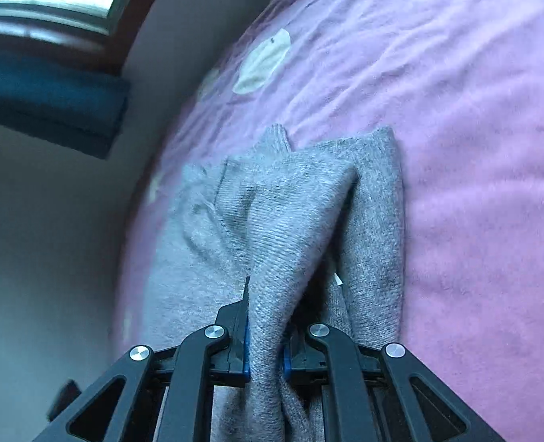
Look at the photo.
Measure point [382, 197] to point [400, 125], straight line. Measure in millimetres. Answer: 39
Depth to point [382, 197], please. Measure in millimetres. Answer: 97
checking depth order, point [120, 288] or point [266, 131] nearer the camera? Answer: point [266, 131]
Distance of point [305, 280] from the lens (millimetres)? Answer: 91
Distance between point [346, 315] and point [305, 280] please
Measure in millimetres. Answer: 25
